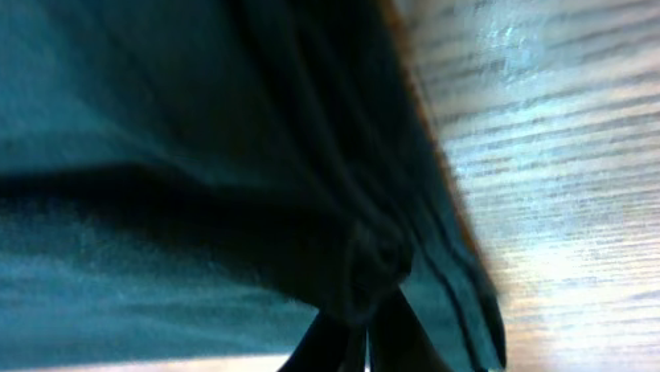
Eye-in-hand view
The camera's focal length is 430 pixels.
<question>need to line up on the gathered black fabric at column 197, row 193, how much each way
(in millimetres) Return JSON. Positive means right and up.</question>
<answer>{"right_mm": -36, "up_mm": 22}</answer>
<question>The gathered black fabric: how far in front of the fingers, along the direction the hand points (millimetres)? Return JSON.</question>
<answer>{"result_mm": 7}</answer>
